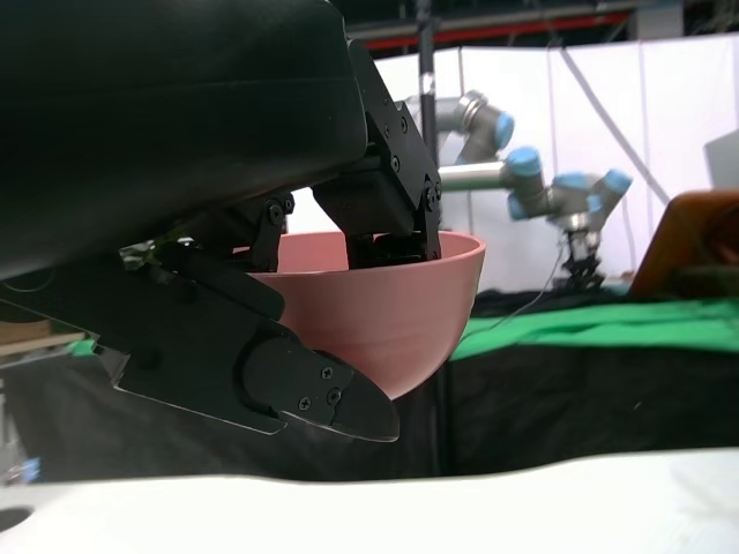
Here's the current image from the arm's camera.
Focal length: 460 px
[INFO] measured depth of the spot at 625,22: 342.7 cm
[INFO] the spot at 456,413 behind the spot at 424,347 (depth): 61.3 cm
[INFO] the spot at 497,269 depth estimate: 191.0 cm
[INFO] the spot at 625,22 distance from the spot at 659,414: 378.3 cm
